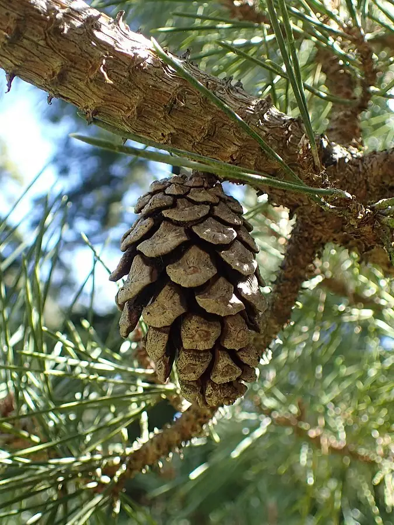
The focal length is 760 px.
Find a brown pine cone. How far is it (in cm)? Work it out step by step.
Location: (194, 287)
Endpoints: (174, 177), (215, 404)
Apparent span = sqrt((215 - 174)^2 + (404 - 177)^2) = 231 px
True span: about 6.3 cm
Distance = focal length * true span / apparent span = 760 * 6.3 / 231 = 20.7 cm
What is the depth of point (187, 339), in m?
0.20
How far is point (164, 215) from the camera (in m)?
0.21
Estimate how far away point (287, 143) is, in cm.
21.5
